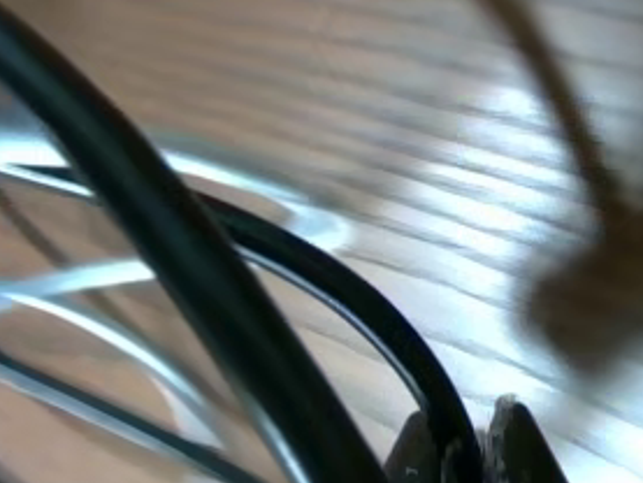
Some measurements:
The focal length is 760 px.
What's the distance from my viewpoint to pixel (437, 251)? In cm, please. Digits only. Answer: 10.7
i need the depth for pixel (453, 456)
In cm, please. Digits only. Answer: 8.2
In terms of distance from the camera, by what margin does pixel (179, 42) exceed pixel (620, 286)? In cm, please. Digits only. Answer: 2.5
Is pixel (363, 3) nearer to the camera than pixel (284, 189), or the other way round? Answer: pixel (363, 3)
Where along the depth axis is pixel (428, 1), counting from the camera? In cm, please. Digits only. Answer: 9.2
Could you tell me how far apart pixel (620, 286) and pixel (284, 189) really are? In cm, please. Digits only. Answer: 5.3
